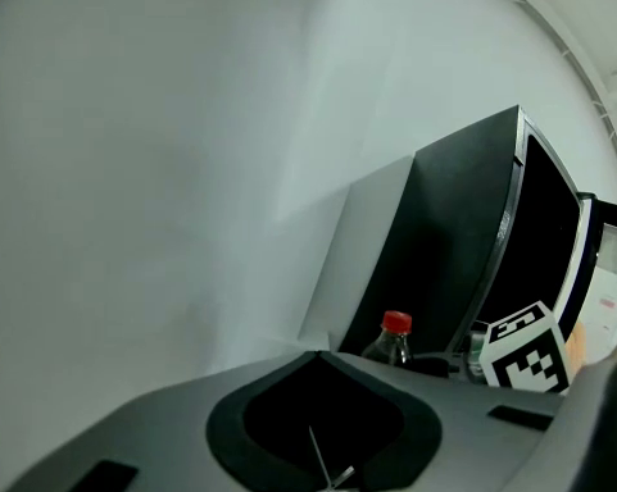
how far away is the surface at 467,264 from the surface at 336,281
about 37.9 centimetres

Is it the surface at 402,245 or the surface at 336,281 that's farther from the camera?
the surface at 336,281

Work out how far the surface at 450,294 is from the camera's viewpoint.
about 27.3 centimetres

What is the distance between the camera and the surface at 467,264?
about 25.6 centimetres

Which is nearer to us in this shot, the surface at 331,282 or the surface at 313,241?
the surface at 313,241

Estimate how far from the lens the surface at 445,232 is.
about 33.0 centimetres

Please determine how far apart the surface at 402,245 and the surface at 445,232 are.
about 14.9 centimetres

how far apart the surface at 313,241 and the surface at 450,294
about 32.7 centimetres

